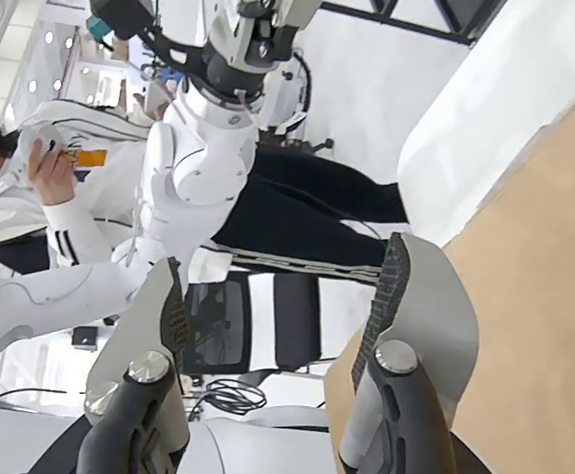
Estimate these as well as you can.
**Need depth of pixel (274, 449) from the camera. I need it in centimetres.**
49.1

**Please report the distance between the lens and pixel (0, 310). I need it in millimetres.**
488

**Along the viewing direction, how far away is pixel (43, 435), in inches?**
15.7

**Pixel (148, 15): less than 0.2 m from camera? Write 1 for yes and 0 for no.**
0

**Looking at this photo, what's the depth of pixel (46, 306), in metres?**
0.533

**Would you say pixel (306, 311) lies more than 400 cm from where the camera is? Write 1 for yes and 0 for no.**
0

